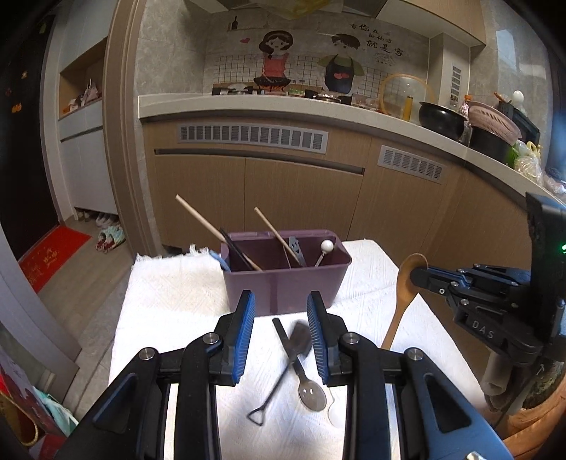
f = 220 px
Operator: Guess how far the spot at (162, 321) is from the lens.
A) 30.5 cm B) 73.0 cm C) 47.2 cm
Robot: A
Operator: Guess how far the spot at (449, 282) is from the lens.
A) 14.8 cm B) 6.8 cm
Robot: A
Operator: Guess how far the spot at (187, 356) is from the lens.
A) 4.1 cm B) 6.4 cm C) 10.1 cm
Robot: B
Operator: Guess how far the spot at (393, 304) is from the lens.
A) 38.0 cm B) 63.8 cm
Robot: A
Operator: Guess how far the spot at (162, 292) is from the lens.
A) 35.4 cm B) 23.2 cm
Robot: A
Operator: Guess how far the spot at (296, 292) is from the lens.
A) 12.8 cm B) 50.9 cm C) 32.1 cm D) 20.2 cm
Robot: C
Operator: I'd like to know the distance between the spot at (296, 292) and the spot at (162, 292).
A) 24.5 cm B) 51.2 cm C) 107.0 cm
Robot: A
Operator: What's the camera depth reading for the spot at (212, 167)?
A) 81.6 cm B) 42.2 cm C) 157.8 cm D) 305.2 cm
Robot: A
